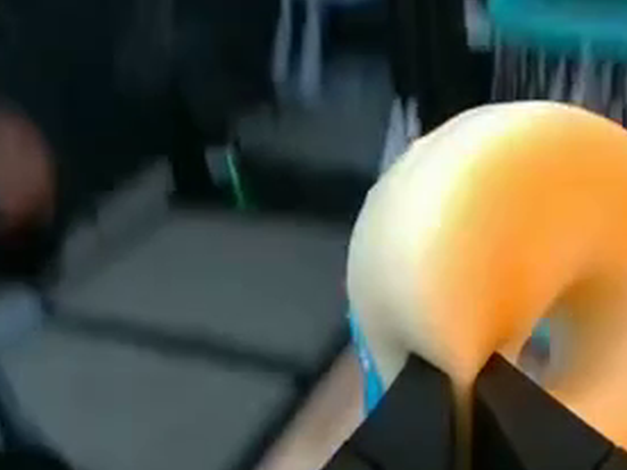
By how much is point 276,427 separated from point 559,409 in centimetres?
37.0

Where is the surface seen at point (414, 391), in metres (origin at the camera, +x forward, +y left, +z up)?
(0.088, -0.012, -0.019)

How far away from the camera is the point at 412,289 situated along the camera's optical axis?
103 mm

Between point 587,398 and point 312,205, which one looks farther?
point 312,205

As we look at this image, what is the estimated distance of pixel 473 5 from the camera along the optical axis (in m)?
0.492

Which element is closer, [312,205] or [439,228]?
[439,228]

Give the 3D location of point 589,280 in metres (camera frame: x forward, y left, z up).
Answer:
(0.122, -0.047, -0.008)

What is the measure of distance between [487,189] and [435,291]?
19 millimetres

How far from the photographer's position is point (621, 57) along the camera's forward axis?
1.116 ft

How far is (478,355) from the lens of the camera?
0.099 m

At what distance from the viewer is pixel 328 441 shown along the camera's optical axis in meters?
0.416

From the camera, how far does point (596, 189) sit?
0.120 meters

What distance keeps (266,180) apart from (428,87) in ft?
0.767

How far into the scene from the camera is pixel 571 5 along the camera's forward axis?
1.167ft

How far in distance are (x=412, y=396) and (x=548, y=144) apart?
5.3cm

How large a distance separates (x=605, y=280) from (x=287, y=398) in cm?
35.5

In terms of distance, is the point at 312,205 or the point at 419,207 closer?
the point at 419,207

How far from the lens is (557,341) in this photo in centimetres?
12.7

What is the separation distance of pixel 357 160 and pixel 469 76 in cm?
19.8

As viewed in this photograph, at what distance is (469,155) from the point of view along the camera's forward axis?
11.3cm

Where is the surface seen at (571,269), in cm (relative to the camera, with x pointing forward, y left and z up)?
(11.6, -4.2, -0.6)
